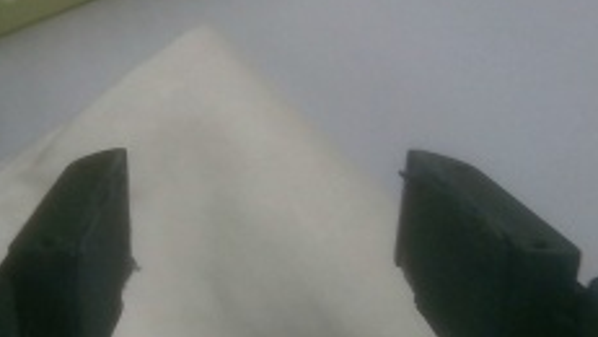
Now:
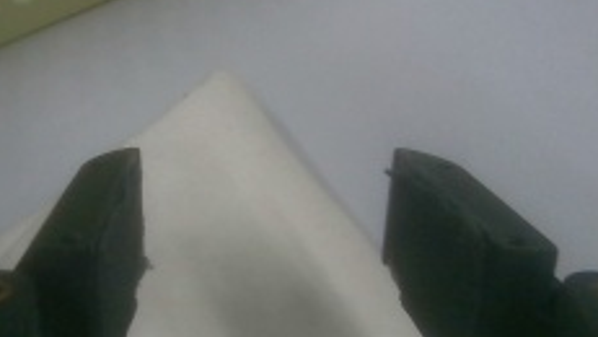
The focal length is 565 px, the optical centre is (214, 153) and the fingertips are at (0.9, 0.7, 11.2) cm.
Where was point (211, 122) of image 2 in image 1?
[197, 83]
